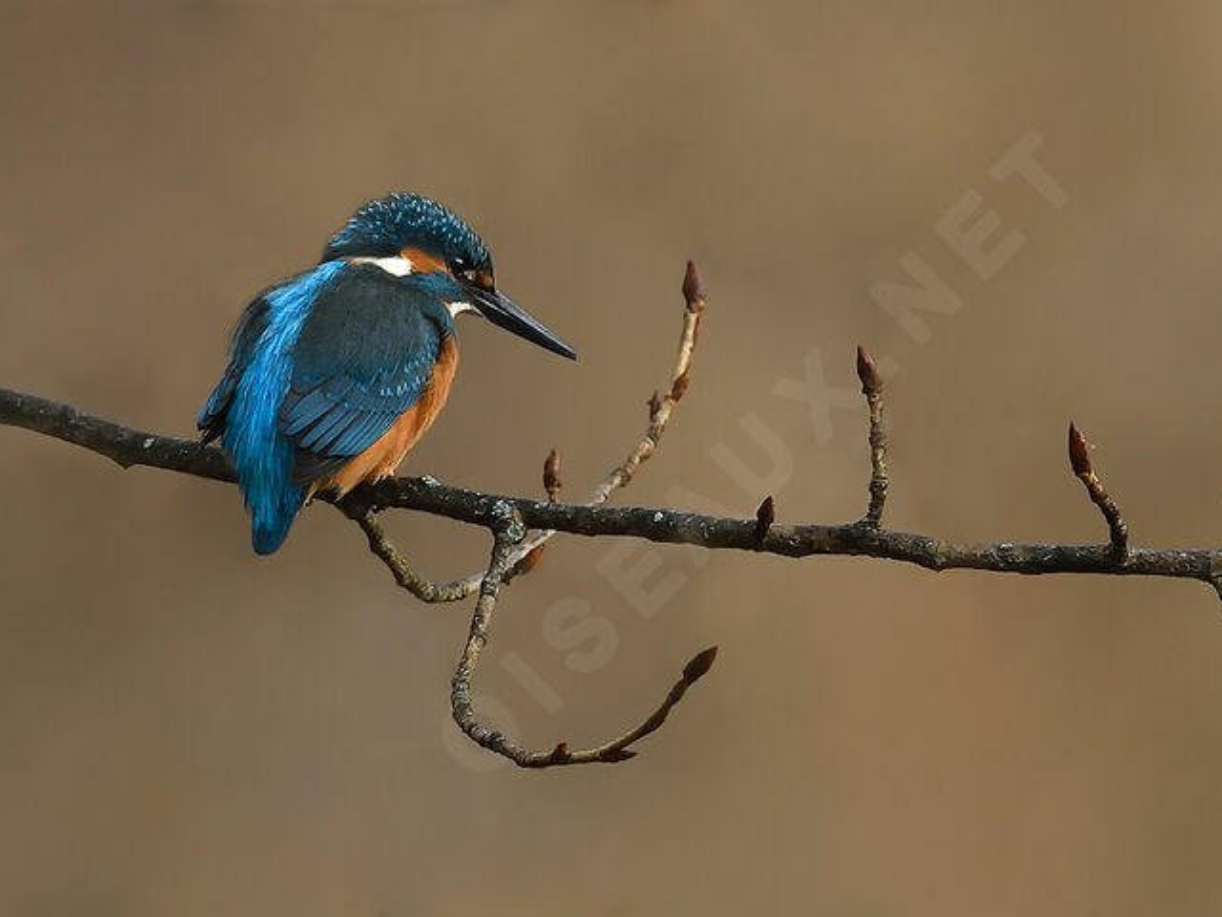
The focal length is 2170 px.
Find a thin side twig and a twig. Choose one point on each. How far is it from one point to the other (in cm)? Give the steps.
Thin side twig: pixel (655, 409), depth: about 65.5 cm
Twig: pixel (550, 469), depth: about 68.2 cm
Gap across the image: about 3.9 cm
Depth gap = 68.2 - 65.5 = 2.7 cm
Total distance = sqrt(gap across the image^2 + depth gap^2) = sqrt(3.9^2 + 2.7^2) = 4.7 cm
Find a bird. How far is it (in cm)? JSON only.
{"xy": [354, 358], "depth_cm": 72.1}
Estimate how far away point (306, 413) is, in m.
0.695
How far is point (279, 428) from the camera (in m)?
0.684
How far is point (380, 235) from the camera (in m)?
0.791
